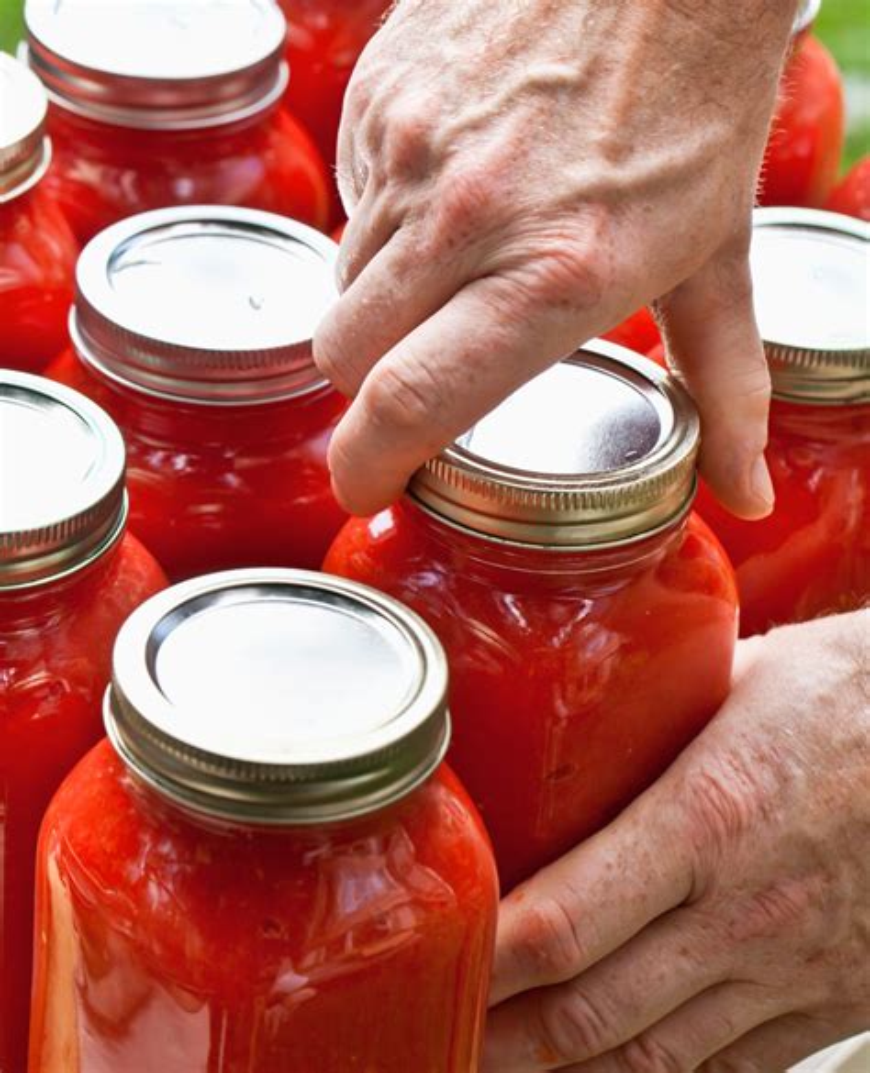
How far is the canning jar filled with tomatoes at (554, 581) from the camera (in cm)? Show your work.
Edges: (338, 575), (655, 365)
Real span ≈ 8.3 cm
Span in the image = √((655 − 338)² + (575 − 365)²) = 380 px
Focal length ≈ 3370 px
Depth = focal length × real span / span in the image = 3370 × 8.3 / 380 = 73.6 cm
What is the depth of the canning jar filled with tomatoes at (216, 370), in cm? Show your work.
Edges: (183, 206), (183, 579)
Real span ≈ 8.8 cm
Span in the image = 579 − 206 = 373 px
Depth = focal length × real span / span in the image = 3370 × 8.8 / 373 = 79.5 cm
